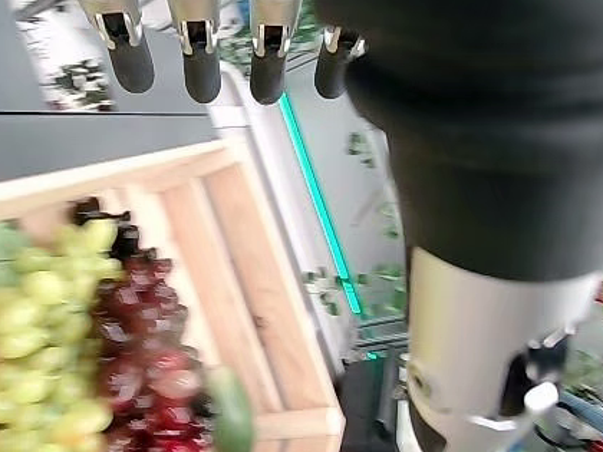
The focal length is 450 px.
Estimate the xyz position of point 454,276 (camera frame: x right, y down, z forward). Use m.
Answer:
(0.027, 0.009, 0.083)

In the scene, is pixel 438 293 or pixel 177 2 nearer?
pixel 438 293

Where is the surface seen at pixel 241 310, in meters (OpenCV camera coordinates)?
(-0.062, 0.087, 0.455)

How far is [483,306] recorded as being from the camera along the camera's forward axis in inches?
3.33

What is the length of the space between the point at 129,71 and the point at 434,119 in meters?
0.131

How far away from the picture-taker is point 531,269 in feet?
0.248

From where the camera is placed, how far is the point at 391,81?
0.065m

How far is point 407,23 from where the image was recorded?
5.6cm

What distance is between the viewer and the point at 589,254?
0.243 feet

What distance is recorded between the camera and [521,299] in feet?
0.265

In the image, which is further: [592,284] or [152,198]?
[152,198]

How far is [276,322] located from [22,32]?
0.345 m

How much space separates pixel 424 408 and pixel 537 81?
8.7 cm

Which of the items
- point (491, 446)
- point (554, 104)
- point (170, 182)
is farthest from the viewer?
point (170, 182)

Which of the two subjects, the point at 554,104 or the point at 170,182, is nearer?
the point at 554,104

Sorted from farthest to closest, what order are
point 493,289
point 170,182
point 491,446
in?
point 170,182 > point 491,446 > point 493,289

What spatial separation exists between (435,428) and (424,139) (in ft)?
0.273

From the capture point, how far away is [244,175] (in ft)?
1.404

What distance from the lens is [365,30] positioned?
0.061 metres

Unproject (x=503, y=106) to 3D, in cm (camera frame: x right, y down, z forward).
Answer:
(2.5, -1.5, 5.8)

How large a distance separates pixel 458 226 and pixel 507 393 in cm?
4.7

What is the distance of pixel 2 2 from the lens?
34.4 cm

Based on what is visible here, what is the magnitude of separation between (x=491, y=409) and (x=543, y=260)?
47 millimetres
